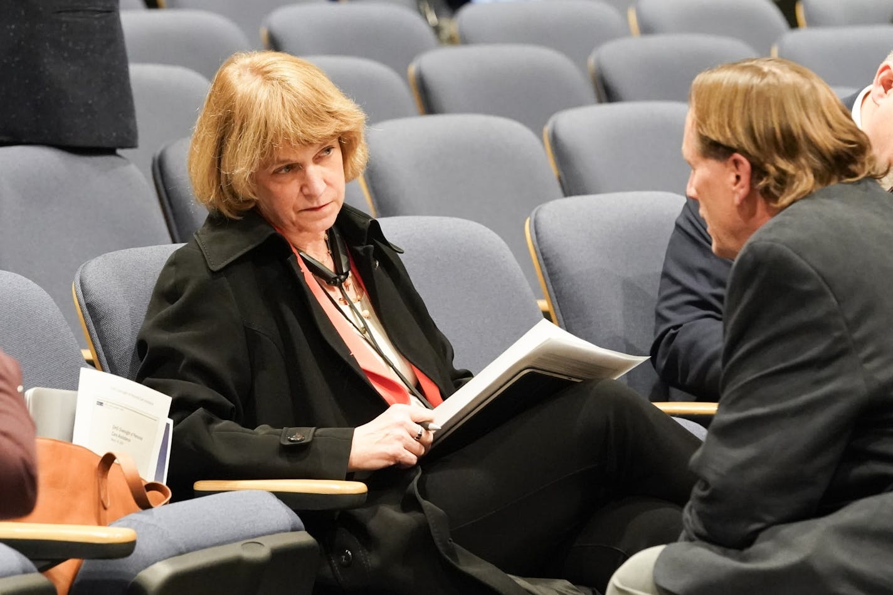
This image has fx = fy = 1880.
The open white document @ (532, 372) has a depth from the camera of 236 centimetres.
